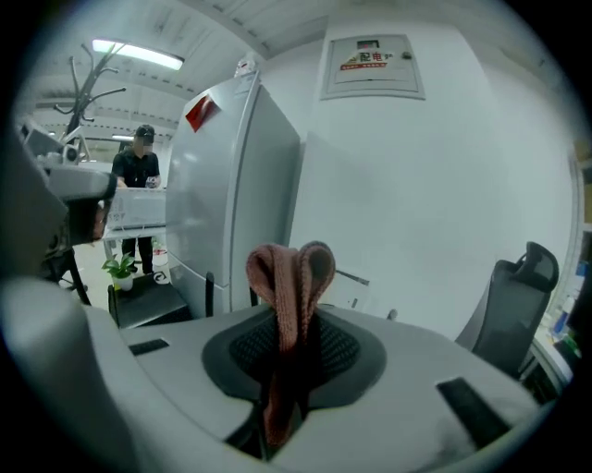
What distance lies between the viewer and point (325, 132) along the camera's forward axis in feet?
1.747

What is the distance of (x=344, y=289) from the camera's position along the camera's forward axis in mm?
534

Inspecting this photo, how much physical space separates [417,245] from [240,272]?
0.703 metres

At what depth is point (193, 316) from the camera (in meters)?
0.589

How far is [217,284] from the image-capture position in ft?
1.600

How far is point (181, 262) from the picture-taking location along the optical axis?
22.18 inches

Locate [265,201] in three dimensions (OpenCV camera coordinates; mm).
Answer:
(-149, -144, 625)

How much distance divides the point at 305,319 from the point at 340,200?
1.696ft

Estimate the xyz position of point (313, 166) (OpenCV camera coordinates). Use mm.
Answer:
(71, -294, 580)

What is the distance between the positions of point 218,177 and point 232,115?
0.220m

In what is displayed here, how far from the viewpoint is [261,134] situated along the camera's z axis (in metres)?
0.463

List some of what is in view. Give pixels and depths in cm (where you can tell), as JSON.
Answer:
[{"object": "person", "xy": [140, 180]}, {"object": "pinkish-brown cloth", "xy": [289, 278], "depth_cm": 8.3}]

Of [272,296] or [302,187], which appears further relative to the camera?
[302,187]

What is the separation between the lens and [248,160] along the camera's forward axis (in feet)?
1.461

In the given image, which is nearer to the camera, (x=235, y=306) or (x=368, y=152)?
(x=368, y=152)

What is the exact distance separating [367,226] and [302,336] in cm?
49.3

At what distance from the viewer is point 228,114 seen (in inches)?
14.27

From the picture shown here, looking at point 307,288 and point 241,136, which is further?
point 241,136
